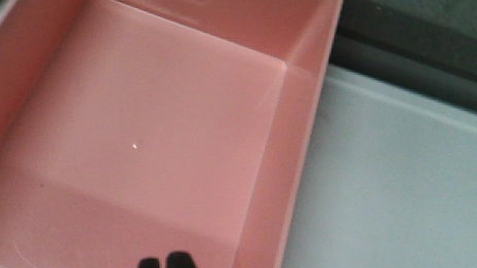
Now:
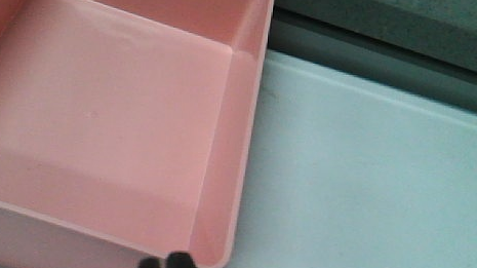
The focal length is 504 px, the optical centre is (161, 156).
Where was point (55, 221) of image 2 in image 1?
out of view
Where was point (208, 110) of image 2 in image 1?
[257, 137]
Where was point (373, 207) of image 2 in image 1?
[423, 250]
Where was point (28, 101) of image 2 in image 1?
[77, 128]
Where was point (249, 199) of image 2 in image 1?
[293, 238]
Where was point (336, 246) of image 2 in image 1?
out of view
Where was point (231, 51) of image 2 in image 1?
[286, 68]
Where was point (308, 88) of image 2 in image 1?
[365, 110]
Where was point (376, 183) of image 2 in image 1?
[429, 222]
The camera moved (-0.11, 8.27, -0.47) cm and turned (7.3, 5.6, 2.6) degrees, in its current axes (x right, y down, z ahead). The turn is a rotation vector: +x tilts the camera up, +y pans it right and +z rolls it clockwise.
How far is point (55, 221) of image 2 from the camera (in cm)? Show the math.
Same point in image 1: out of view, so can't triangulate
Depth ~ 26.7 cm
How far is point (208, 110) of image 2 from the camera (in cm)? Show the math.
Same point in image 1: (257, 137)
Lens distortion: small
Corrected for the turn = (257, 137) rotated by (-7.3, -5.6, -2.6) degrees = (207, 198)
Shift in y = 198 - 110 = 88 px
Pixels from centre = 198 - 156 = 42 px
Depth = (focal length * move down - pixels from centre * move ahead) / shift = (504 * 8.27 - 42 * (-0.47)) / 88 = (4168.08 - (-19.74)) / 88 = 4187.82 / 88 = 47.6 cm
